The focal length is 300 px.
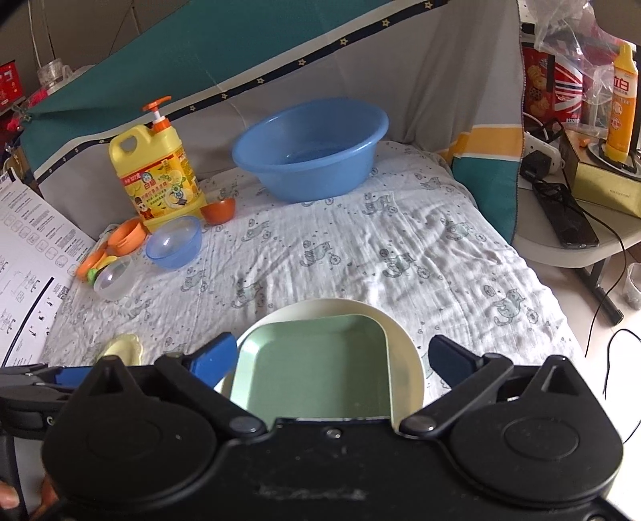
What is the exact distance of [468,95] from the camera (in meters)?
0.473

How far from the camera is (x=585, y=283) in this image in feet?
2.445

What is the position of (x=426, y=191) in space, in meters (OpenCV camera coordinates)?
(0.150, -0.117, 0.447)

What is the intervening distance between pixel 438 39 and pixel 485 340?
21.22 inches

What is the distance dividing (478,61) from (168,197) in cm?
64.7

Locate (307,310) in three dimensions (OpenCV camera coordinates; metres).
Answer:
(-0.024, 0.046, 0.296)

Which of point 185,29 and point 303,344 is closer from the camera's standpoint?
point 303,344

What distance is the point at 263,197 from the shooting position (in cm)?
53.4

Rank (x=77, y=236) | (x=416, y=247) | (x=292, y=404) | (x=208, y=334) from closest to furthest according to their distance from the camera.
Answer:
(x=292, y=404)
(x=208, y=334)
(x=416, y=247)
(x=77, y=236)

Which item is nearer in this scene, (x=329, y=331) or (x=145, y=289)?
(x=329, y=331)

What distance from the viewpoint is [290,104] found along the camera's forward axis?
568mm

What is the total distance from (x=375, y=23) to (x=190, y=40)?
14.25 inches

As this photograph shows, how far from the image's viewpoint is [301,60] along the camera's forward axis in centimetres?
48.2

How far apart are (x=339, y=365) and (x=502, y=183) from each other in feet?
1.255

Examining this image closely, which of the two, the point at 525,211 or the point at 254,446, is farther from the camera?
the point at 525,211

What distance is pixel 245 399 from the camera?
249mm

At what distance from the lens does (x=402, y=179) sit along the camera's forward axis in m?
0.476

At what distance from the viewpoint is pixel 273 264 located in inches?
15.56

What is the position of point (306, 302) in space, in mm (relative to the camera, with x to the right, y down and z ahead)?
(-25, 38, 299)

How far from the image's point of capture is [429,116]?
1.777ft

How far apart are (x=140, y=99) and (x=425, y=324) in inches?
28.95

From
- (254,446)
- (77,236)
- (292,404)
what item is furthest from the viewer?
(77,236)

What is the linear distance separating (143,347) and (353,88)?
1.939ft
